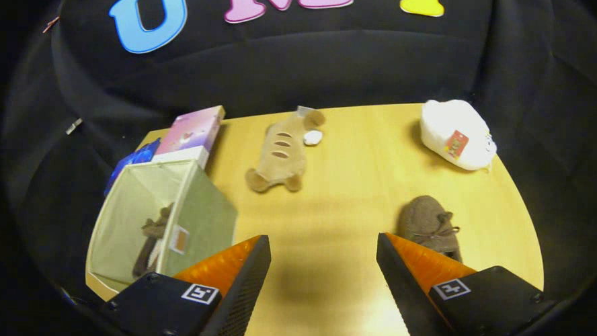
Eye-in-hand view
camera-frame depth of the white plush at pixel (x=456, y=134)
About 31.3 centimeters.
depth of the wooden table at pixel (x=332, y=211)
About 39.1 centimeters.
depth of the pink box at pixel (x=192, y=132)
About 49.3 centimeters.
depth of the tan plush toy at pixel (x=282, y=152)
About 43.4 centimeters.
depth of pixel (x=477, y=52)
About 49.7 centimeters.
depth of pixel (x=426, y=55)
About 54.2 centimeters.
